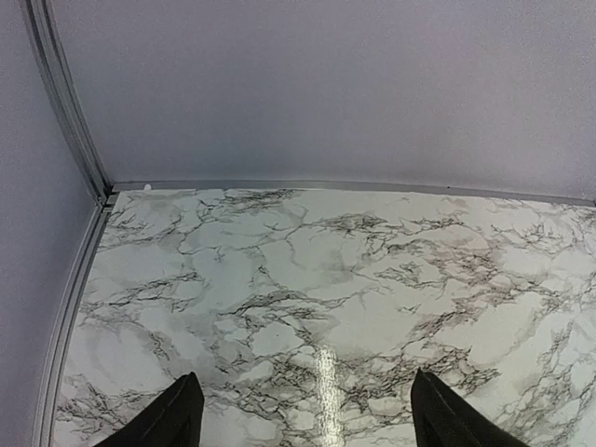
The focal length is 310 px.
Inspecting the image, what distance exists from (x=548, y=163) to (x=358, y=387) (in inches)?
22.75

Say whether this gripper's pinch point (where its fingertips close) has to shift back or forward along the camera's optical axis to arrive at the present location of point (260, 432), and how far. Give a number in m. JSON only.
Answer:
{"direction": "forward", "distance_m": 0.182}

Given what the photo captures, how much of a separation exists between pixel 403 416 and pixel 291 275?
22.1cm

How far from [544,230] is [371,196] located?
36.6 centimetres

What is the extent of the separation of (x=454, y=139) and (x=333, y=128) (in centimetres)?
20.7

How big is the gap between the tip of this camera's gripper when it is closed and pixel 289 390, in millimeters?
245

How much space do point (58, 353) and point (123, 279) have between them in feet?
0.456

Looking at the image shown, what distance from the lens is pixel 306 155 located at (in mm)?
485

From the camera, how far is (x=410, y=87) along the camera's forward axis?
39.6 centimetres

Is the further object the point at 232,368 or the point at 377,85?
the point at 377,85

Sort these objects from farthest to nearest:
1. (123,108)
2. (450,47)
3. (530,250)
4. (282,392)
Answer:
1. (530,250)
2. (123,108)
3. (450,47)
4. (282,392)

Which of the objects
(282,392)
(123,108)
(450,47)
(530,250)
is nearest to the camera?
(282,392)

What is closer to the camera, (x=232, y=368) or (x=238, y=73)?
(x=232, y=368)

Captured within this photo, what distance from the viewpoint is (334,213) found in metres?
0.472

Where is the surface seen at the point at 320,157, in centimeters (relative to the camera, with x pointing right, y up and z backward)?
(2.7, 11.5, -49.2)

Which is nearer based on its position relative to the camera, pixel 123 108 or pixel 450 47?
pixel 450 47

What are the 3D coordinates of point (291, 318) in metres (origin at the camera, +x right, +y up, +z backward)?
(-0.014, -0.104, -0.362)

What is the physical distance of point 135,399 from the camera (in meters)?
0.279

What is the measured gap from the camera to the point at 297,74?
380 mm

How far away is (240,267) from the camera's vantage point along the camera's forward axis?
40.0 centimetres

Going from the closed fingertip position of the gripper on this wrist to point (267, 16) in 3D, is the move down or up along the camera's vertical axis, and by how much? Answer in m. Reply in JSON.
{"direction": "up", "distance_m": 0.308}

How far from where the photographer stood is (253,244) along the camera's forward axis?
0.425 meters

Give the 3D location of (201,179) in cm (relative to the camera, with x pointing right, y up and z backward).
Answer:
(-16.9, 8.4, -49.9)

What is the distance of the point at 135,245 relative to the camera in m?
0.406

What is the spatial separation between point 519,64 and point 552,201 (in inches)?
14.29

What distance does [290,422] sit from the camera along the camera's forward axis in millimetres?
285

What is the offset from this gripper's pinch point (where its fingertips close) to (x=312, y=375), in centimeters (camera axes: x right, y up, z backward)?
(0.8, -10.6, -22.7)
